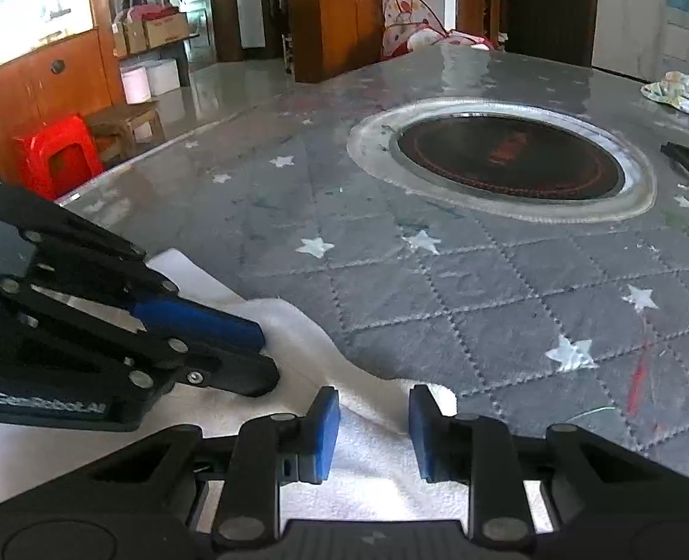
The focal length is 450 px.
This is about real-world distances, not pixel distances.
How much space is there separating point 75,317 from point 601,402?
0.22 meters

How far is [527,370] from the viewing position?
19.8 centimetres

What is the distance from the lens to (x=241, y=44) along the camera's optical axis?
4313mm

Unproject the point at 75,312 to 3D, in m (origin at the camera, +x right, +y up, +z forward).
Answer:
(-0.087, -0.010, 0.125)

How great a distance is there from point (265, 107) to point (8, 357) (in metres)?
0.54

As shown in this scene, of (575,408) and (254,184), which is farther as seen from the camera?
(254,184)

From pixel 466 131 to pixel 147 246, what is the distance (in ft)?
1.12

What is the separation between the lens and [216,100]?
3.24 metres

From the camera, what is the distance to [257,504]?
2.44 inches

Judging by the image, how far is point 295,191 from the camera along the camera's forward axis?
0.36 m

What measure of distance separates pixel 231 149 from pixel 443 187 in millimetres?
232

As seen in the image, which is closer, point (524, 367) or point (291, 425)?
point (291, 425)

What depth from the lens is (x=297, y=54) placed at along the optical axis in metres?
3.25

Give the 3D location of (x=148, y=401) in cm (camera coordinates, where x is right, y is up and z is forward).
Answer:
(-5.9, -3.6, 12.1)

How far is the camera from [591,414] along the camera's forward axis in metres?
0.17

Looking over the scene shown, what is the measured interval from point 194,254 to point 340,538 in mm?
266

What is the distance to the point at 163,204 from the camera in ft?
1.19

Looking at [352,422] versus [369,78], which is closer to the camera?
[352,422]

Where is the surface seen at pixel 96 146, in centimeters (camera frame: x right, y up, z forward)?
(-110.5, 59.0, 170.1)

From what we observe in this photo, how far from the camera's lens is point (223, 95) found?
3.35 meters

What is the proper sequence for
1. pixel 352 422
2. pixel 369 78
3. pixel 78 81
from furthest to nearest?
pixel 78 81 > pixel 369 78 > pixel 352 422

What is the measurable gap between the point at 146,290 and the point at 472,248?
0.20 m

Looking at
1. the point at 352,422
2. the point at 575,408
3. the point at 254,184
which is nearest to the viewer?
the point at 352,422
